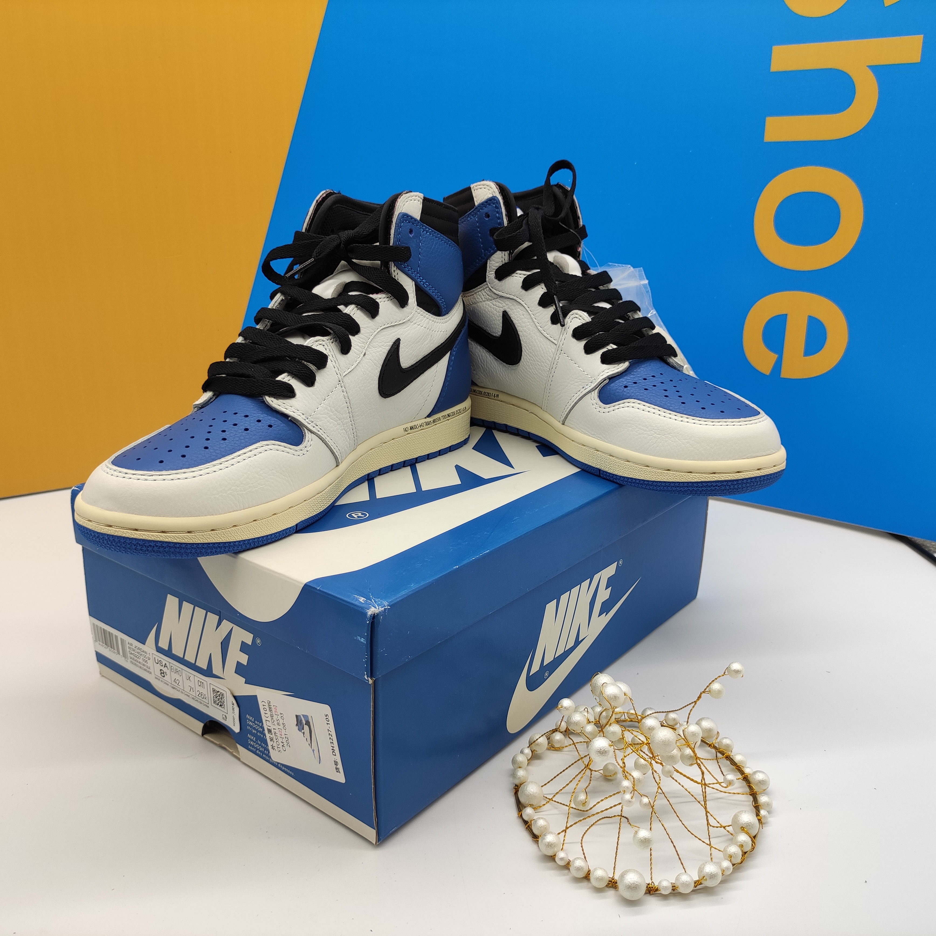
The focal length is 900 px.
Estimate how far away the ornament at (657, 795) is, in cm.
44.4
